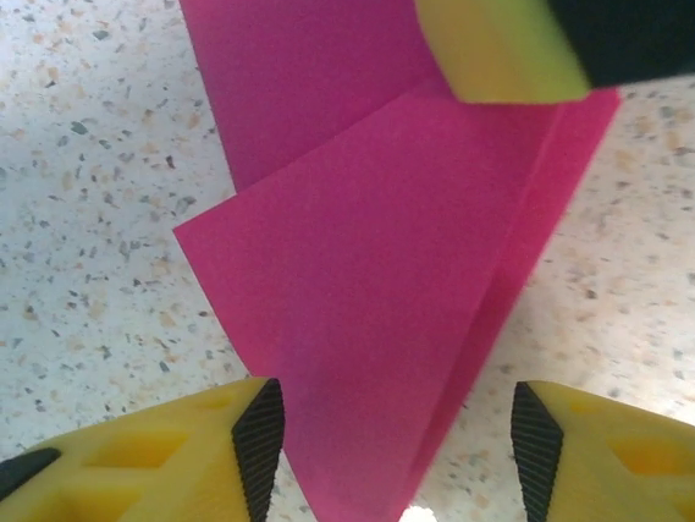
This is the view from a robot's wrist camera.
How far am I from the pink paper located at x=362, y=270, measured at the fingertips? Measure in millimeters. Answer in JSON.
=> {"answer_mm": 31}
